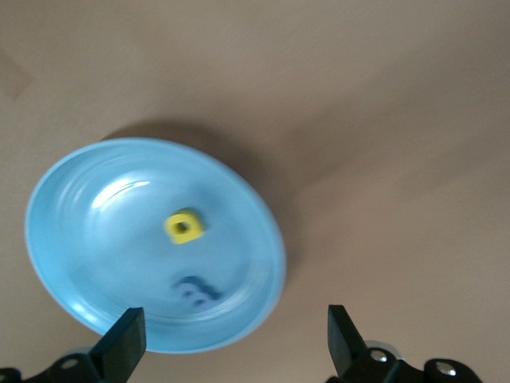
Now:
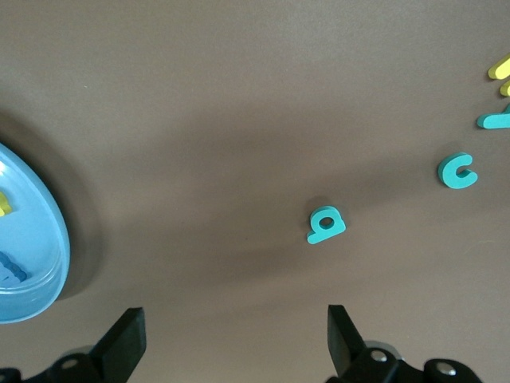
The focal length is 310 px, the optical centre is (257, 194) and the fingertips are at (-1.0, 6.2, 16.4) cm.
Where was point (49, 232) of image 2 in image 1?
[242, 246]
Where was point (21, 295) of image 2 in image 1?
[218, 317]
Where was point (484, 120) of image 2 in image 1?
out of view
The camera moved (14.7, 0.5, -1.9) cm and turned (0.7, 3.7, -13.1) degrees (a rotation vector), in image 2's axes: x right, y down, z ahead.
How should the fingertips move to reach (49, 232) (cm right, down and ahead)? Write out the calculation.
In image 1: (242, 246)
Lens distortion: small
With the camera's turn undone = (242, 246) rotated by (-0.7, -3.7, 13.1) degrees = (210, 243)
Shift in x = 210 - 49 = 161 px
Pixels from centre = 210 - 257 = -47 px
Depth = (focal length * move right - pixels from centre * move ahead) / shift = (310 * 14.7 - (-47) * (-1.9)) / 161 = (4557 - 89.3) / 161 = 4467.7 / 161 = 27.7 cm
Right of the camera ≈ -18.8 cm
Down from the camera ≈ 3.4 cm
Offset = (right, down, depth) - fingertips = (-18.8, 3.4, 27.7) - (-1.0, 6.2, 16.4) = (-17.8, -2.8, 11.3) cm
Is that point where the fingertips would close? no
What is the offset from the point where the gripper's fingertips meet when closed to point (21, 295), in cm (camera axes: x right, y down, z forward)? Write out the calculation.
In image 1: (218, 317)
Lens distortion: small
With the camera's turn undone = (218, 317) rotated by (-0.7, -3.7, 13.1) degrees = (169, 308)
Shift in x = 169 - 21 = 148 px
Pixels from centre = 169 - 257 = -88 px
Depth = (focal length * move right - pixels from centre * move ahead) / shift = (310 * 14.7 - (-88) * (-1.9)) / 148 = (4557 - 167.2) / 148 = 4389.8 / 148 = 29.7 cm
Right of the camera ≈ -22.9 cm
Down from the camera ≈ 9.8 cm
Offset = (right, down, depth) - fingertips = (-22.9, 9.8, 29.7) - (-1.0, 6.2, 16.4) = (-21.9, 3.6, 13.3) cm
Is that point where the fingertips would close? no
